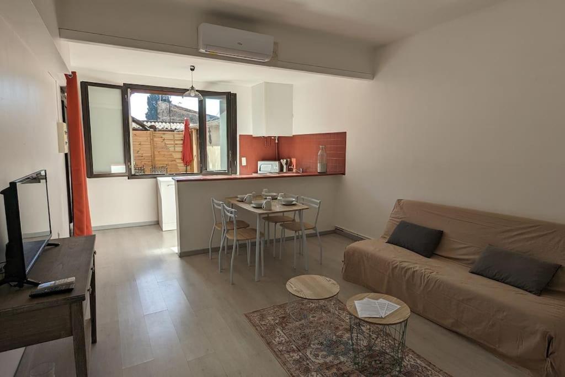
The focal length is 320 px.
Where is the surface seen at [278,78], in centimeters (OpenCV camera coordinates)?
(-6, -184, 529)

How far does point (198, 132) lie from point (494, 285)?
5221 mm

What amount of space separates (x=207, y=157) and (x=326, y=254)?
3105 mm

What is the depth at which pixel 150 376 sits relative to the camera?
1.93 metres

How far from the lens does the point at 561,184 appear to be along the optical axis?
2467mm

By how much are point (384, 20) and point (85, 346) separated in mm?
3534

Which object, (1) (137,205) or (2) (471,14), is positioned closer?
(2) (471,14)

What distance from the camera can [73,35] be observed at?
101 inches

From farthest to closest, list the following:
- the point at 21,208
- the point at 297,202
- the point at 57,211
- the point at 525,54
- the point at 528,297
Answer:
1. the point at 297,202
2. the point at 57,211
3. the point at 525,54
4. the point at 528,297
5. the point at 21,208

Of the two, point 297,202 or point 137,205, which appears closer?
point 297,202

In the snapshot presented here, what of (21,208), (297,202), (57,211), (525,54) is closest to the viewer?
(21,208)

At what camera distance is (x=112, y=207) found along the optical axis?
208 inches

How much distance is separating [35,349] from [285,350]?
167 cm

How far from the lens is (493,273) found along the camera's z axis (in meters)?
2.45

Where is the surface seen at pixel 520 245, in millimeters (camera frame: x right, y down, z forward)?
(1885, 455, 2521)

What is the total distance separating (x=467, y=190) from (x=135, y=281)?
3463 mm

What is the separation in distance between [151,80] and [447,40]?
4.44 meters

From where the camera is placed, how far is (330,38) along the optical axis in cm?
373

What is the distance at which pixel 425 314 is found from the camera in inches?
101

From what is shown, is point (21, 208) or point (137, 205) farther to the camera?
point (137, 205)

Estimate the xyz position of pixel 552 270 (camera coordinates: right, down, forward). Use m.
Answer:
(1.89, 0.57, 2.23)

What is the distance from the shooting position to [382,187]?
415 centimetres

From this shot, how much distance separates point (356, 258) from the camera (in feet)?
10.5
